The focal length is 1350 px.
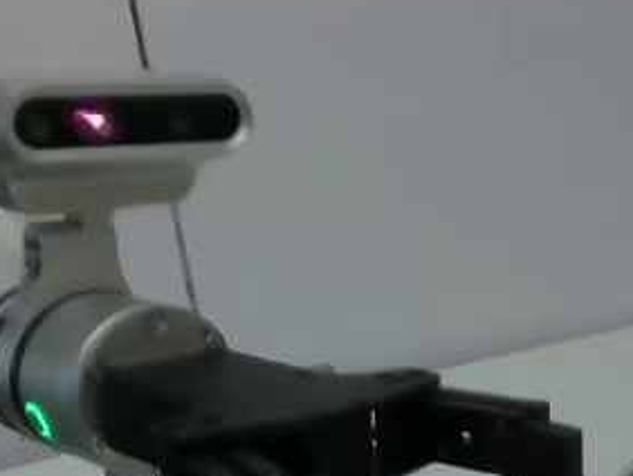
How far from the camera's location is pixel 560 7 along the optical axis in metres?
0.931

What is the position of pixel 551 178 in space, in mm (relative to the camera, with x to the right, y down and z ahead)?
(164, -42, 946)

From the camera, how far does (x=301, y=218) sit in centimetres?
91.2

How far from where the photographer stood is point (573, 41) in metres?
0.936

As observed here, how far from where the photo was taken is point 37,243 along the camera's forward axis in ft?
1.501

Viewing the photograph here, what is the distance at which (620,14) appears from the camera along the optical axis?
94.1 cm

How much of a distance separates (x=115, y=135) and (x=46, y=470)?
1.593 ft

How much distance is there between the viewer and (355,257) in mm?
924

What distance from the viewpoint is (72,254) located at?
1.505 ft

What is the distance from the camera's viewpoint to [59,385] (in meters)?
0.424

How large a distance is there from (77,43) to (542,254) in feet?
1.121

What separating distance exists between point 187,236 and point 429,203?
166 millimetres

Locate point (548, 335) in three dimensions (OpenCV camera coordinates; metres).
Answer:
(0.166, 0.069, 0.960)

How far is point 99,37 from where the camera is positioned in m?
0.870

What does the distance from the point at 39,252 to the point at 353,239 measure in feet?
1.576

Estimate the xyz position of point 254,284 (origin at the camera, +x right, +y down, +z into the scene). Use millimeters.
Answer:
(-41, 31, 912)

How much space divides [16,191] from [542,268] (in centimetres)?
58.7

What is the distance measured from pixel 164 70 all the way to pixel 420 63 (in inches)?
6.63
